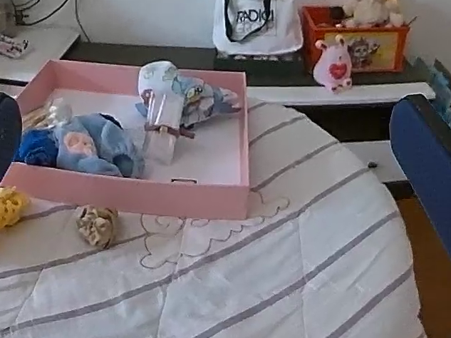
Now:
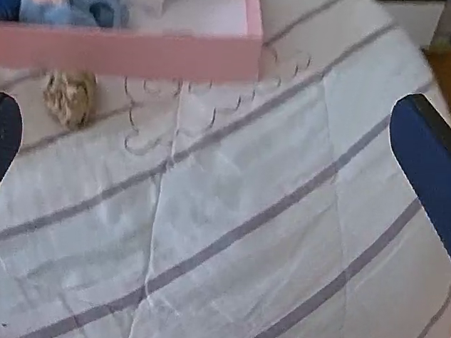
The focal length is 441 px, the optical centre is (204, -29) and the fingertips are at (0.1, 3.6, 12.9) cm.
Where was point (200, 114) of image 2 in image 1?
[199, 242]
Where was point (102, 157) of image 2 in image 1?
[122, 271]
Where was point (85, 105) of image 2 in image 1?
[110, 232]
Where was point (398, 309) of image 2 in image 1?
out of view
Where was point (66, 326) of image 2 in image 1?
out of view
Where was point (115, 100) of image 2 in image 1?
[133, 231]
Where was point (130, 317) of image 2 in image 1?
out of view
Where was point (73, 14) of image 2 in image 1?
[101, 164]
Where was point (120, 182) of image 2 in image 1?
[135, 288]
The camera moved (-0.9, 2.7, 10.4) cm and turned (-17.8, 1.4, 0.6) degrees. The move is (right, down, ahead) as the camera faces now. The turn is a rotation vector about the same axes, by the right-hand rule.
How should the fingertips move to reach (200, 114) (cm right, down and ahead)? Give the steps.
Same point in image 1: (199, 242)
Lens distortion: too large to triangulate
Estimated depth ≈ 30.4 cm
Right of the camera ≈ -0.3 cm
Down from the camera ≈ 10.2 cm
From the fingertips = (right, down, depth) − fingertips = (-0.3, 10.2, 30.4) − (0.1, 3.6, 12.9) = (-0.4, 6.6, 17.5) cm
Between the fingers? no
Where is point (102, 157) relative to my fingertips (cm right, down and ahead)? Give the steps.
Same point in image 1: (122, 271)
Lens distortion: too large to triangulate
Estimated depth ≈ 26.8 cm
Right of the camera ≈ -6.8 cm
Down from the camera ≈ 12.3 cm
From the fingertips = (right, down, depth) − fingertips = (-6.8, 12.3, 26.8) − (0.1, 3.6, 12.9) = (-6.9, 8.7, 13.9) cm
Between the fingers? no
